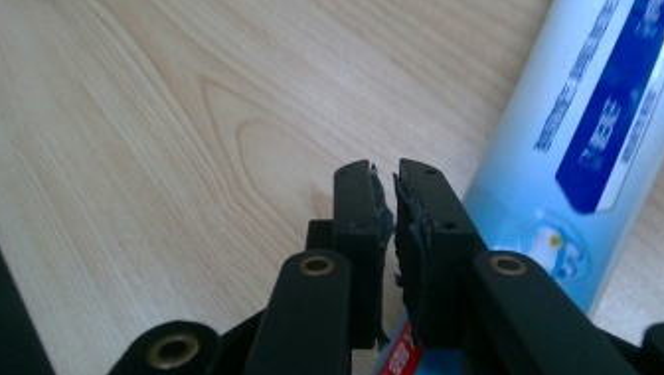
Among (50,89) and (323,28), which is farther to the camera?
(50,89)

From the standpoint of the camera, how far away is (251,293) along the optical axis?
13.9cm

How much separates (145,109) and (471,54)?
0.13 metres

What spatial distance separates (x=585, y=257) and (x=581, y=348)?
49mm

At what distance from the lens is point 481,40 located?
0.15 m

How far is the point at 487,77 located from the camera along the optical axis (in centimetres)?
14.7

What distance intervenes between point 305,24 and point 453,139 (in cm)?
7.9

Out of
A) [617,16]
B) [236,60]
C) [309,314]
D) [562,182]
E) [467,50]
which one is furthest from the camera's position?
[236,60]

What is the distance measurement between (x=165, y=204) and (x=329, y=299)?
11.4cm

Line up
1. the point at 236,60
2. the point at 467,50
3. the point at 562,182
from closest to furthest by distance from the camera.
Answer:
the point at 562,182
the point at 467,50
the point at 236,60

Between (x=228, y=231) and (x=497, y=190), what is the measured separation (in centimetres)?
8.9

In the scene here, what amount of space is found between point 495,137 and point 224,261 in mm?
94

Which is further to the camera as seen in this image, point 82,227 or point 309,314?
point 82,227

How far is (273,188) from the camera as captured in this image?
5.93 inches

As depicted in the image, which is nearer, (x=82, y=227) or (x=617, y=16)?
(x=617, y=16)

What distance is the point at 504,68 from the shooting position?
147mm

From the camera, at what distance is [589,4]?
0.12 meters

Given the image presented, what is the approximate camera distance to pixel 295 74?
0.17m

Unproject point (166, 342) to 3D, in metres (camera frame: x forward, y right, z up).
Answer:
(0.057, -0.021, -0.020)

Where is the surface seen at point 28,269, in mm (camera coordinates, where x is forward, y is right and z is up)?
(162, -111, -30)

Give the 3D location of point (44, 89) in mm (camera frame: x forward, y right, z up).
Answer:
(194, -129, 44)

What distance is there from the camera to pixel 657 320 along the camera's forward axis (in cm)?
11.2

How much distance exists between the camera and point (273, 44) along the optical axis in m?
0.17
